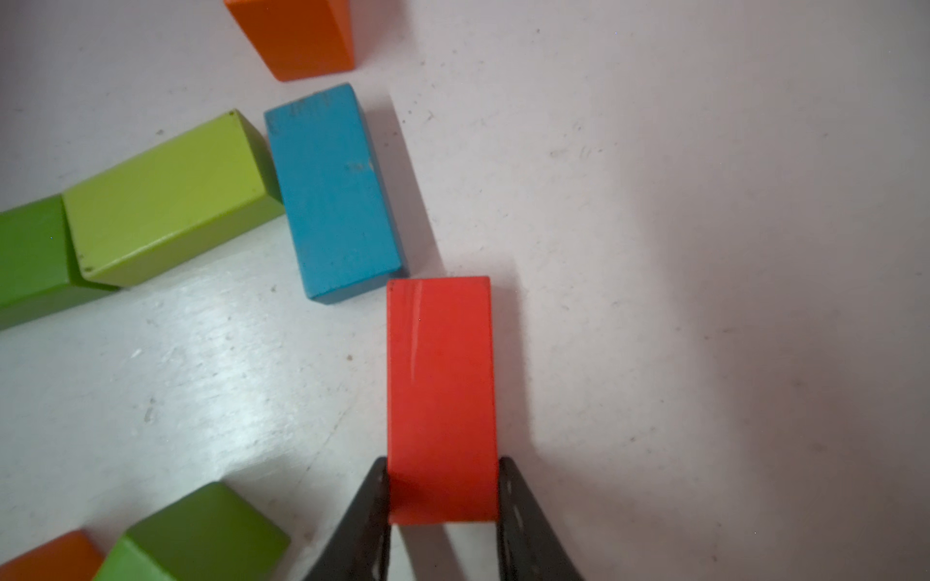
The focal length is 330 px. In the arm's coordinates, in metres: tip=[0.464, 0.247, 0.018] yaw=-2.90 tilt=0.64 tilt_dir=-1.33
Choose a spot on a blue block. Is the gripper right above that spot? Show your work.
Blue block: at (333, 192)
Where the gripper would land: (451, 475)
Error right in the image ≈ -0.036 m
Error up in the image ≈ 0.076 m
Image right, in the arm's axes = (cos(yaw), sin(yaw)) = (cos(-2.90), sin(-2.90)) = (-0.971, -0.239)
Image up, in the arm's axes = (-sin(yaw), cos(yaw)) = (0.239, -0.971)
Move = error right · image right + error up · image up = -0.036 · (-0.971, -0.239) + 0.076 · (0.239, -0.971) = (0.053, -0.065) m
New position = tip + move = (0.464, 0.247) + (0.053, -0.065) = (0.517, 0.182) m
Length of the move = √(0.053² + (-0.065)²) = 0.084 m
Lined up (within 0.02 m)? 0.084 ≥ 0.02, so no
